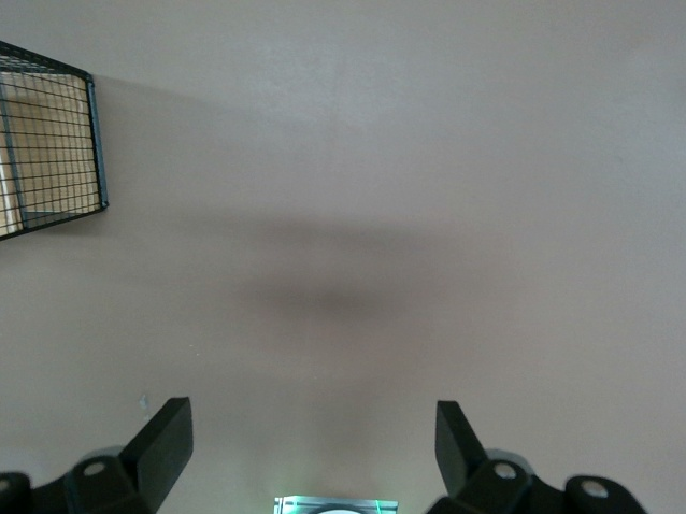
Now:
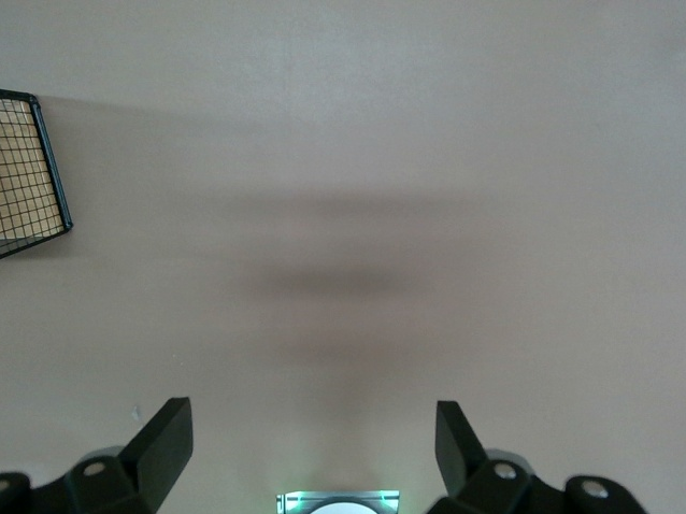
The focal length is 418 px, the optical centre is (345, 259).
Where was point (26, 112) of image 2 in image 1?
[81, 89]
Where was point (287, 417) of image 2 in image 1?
[296, 418]
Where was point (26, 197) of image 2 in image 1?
[67, 171]
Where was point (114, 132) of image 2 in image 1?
[163, 117]
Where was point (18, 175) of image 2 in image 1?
[63, 149]
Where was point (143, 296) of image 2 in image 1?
[168, 282]
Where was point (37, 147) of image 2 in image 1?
[85, 124]
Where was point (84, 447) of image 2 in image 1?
[84, 434]
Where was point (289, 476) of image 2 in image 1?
[289, 480]
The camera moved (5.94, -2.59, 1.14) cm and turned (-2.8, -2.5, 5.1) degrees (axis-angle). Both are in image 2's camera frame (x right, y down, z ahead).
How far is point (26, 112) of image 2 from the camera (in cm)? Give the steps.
Same point in image 1: (81, 89)
Lens distortion: small
With the camera's turn undone = (81, 89) rotated by (2.8, 2.5, -5.1) degrees = (86, 93)
Disparity in x = 86 - 26 = 60 px
Pixels from centre = 86 - 345 = -259 px
Depth = (focal length * move right - pixels from centre * move ahead) / disparity = (418 * 5.94 - (-259) * 1.14) / 60 = (2482.92 - (-295.26)) / 60 = 2778.18 / 60 = 46.3 cm
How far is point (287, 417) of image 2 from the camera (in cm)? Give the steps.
Same point in image 1: (296, 418)
Lens distortion: small
With the camera's turn undone = (296, 418) rotated by (2.8, 2.5, -5.1) degrees = (328, 397)
Disparity in x = 328 - 287 = 41 px
Pixels from centre = 328 - 345 = -17 px
Depth = (focal length * move right - pixels from centre * move ahead) / disparity = (418 * 5.94 - (-17) * 1.14) / 41 = (2482.92 - (-19.38)) / 41 = 2502.3 / 41 = 61.0 cm
